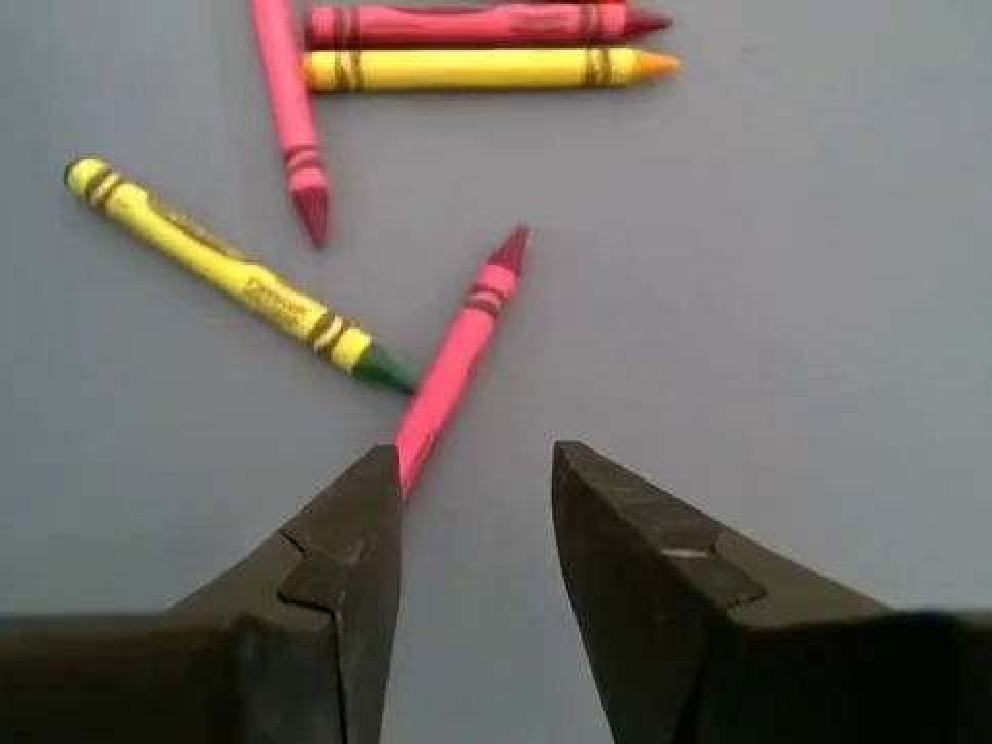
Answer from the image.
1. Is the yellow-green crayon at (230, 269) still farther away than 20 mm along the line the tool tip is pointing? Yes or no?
Yes.
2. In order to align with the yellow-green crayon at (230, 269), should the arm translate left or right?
From what I can see, left.
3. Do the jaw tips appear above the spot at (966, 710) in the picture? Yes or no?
Yes.
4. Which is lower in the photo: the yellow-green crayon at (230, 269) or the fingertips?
In the photo, the fingertips appear lower than the yellow-green crayon at (230, 269).
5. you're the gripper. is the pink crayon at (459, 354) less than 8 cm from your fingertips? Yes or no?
Yes.
